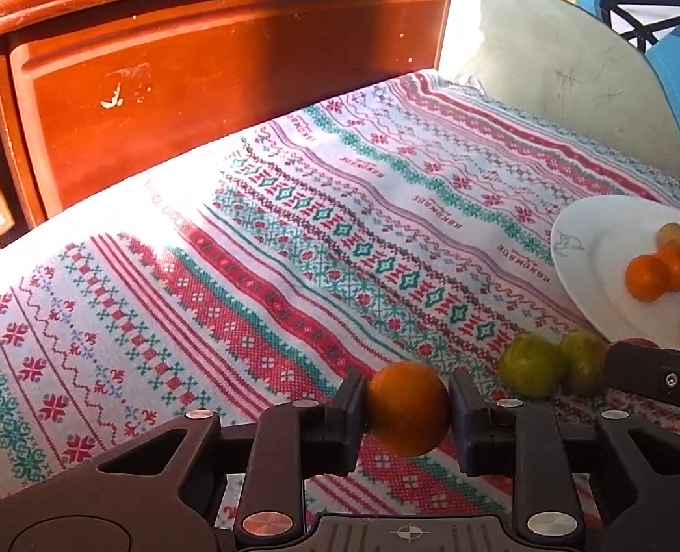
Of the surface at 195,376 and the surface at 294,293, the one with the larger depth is the surface at 294,293.
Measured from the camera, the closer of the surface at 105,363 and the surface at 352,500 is the surface at 352,500.
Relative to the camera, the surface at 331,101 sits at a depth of 41.1 cm.
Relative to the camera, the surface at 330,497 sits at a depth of 17.9 cm.
